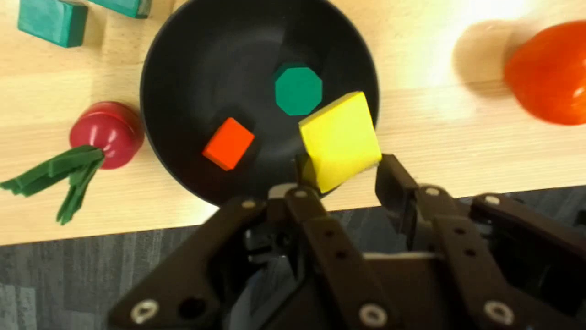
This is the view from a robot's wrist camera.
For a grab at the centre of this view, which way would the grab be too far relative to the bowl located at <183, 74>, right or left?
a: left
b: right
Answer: b: right
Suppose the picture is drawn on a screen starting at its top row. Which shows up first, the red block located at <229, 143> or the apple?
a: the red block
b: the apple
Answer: b: the apple
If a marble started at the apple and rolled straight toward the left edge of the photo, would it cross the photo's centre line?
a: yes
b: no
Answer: a: yes
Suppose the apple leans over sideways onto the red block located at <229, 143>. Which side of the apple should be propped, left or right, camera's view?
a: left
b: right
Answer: a: left
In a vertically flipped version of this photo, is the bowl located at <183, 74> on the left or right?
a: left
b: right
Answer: a: left
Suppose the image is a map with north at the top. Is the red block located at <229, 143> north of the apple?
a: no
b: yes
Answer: a: no
